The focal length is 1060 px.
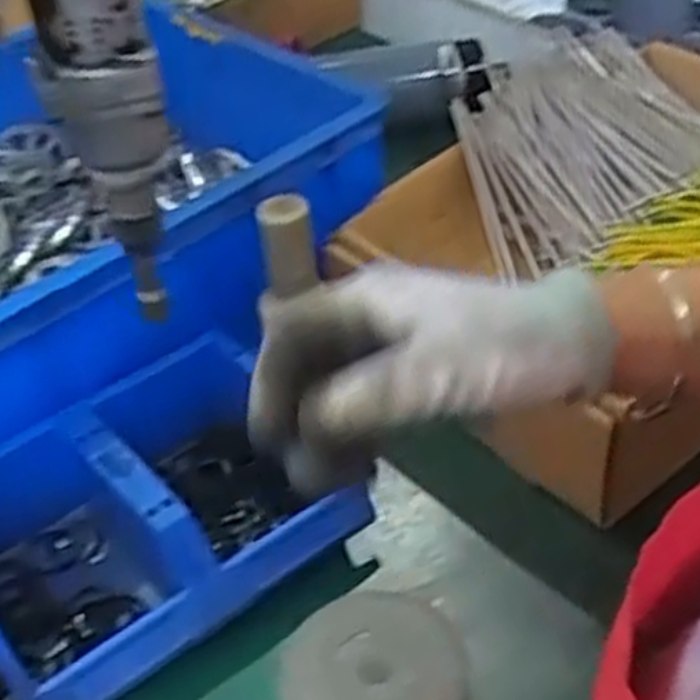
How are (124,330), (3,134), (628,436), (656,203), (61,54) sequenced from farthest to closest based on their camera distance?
(3,134), (656,203), (124,330), (628,436), (61,54)

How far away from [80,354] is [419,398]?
29.8 cm

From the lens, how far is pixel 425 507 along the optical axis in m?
0.644

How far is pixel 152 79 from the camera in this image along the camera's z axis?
1.272 feet

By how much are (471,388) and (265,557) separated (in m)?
0.234

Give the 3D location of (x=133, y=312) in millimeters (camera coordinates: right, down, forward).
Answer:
(-126, -22, 632)

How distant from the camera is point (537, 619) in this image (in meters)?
0.580

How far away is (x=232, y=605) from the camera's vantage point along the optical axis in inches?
22.37

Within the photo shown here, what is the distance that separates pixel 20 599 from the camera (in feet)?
2.015

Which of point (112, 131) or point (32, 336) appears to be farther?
point (32, 336)

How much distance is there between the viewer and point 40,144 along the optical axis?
843 millimetres

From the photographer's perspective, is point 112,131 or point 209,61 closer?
point 112,131

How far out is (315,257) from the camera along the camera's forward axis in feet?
2.089

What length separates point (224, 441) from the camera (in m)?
0.702

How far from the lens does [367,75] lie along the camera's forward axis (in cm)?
95.3

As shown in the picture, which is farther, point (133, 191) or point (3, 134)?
point (3, 134)

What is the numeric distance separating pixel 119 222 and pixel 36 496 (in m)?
0.264

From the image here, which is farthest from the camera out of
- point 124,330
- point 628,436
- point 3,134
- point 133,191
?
point 3,134

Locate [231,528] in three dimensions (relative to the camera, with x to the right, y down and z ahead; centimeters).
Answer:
(-7.0, 10.6, 63.6)

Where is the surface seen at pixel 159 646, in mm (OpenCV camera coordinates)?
(-97, 152, 551)

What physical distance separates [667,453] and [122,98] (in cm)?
37.7

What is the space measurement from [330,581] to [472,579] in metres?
0.083

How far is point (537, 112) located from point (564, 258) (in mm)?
119
